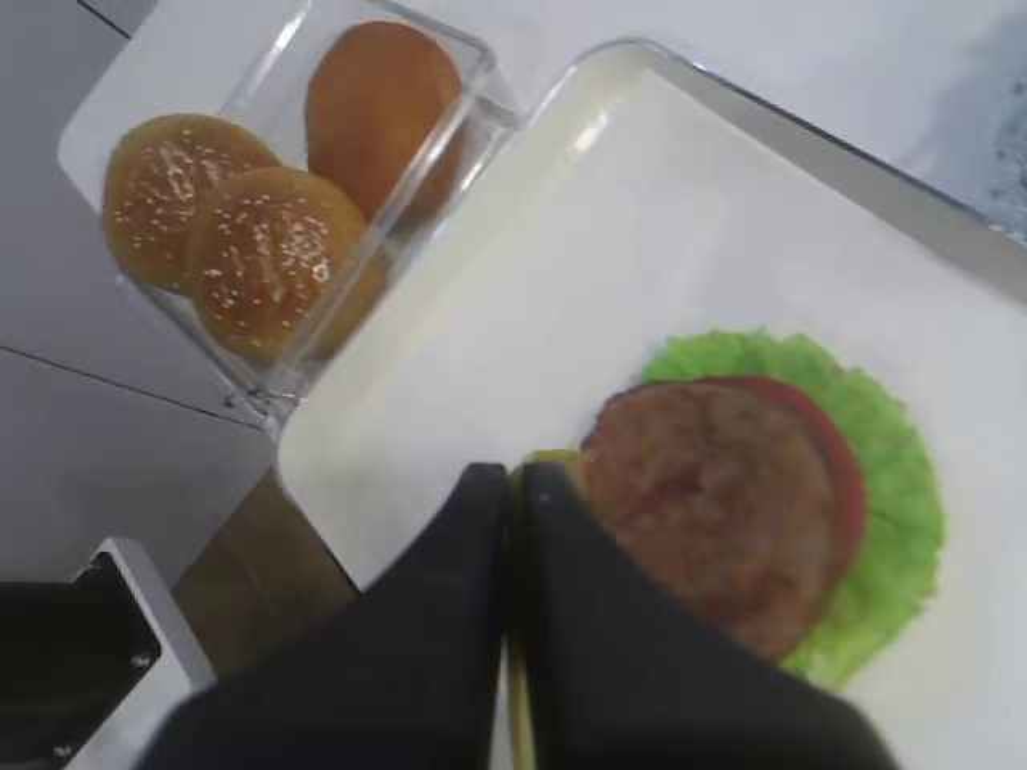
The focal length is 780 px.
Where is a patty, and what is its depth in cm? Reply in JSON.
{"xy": [708, 477], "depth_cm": 25.3}
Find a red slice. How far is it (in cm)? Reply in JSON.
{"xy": [843, 466], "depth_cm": 24.6}
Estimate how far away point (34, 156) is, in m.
0.920
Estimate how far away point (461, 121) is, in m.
0.350
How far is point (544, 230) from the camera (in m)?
0.356
